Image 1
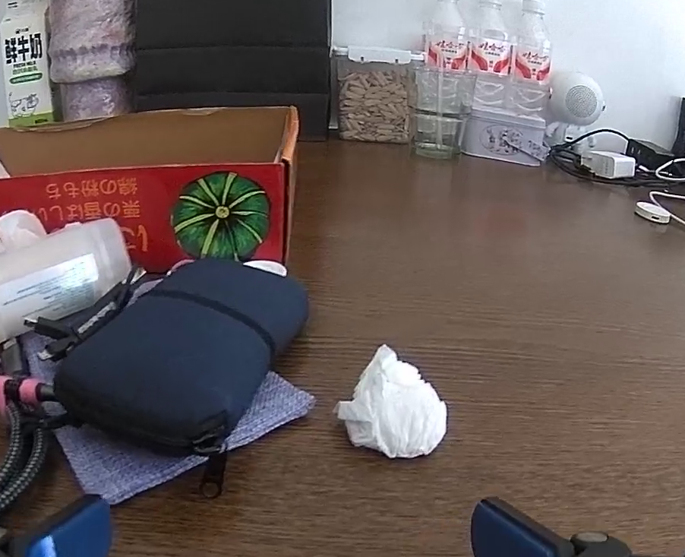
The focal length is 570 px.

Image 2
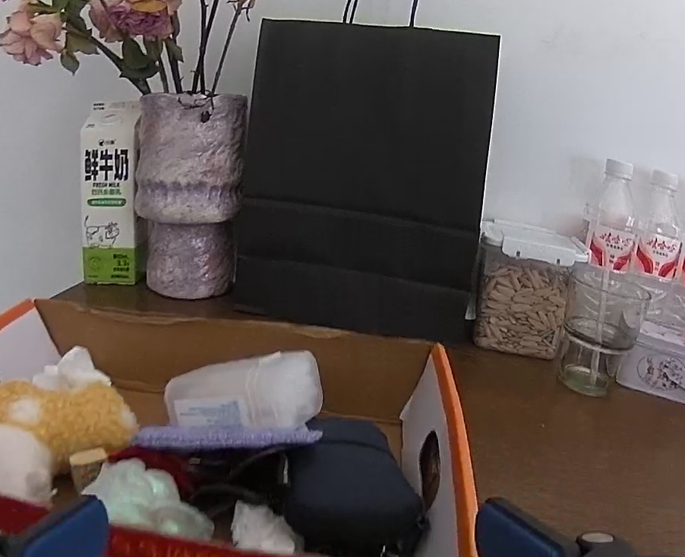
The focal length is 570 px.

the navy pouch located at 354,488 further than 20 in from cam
no

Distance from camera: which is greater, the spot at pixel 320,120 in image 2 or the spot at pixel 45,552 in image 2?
spot at pixel 320,120 in image 2

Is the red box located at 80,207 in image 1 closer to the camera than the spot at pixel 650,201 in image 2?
yes

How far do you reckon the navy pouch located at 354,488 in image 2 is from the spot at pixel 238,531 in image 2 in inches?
2.4

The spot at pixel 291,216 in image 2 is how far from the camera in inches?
23.5

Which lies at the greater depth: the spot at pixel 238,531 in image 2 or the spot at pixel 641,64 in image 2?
spot at pixel 641,64 in image 2

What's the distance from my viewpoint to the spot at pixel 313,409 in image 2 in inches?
13.6

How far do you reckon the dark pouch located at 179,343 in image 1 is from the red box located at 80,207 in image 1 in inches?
6.4

